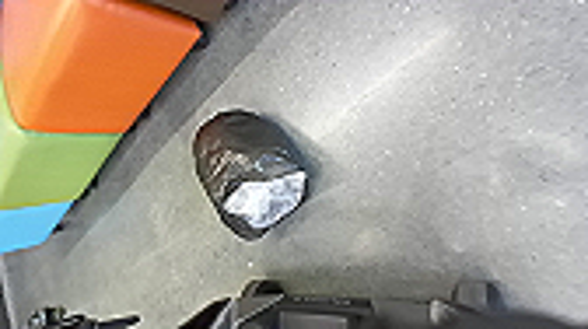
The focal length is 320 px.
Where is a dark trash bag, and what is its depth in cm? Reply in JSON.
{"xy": [239, 159], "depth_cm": 79.1}
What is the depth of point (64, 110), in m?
1.01
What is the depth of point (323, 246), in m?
0.89
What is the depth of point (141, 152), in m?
1.40
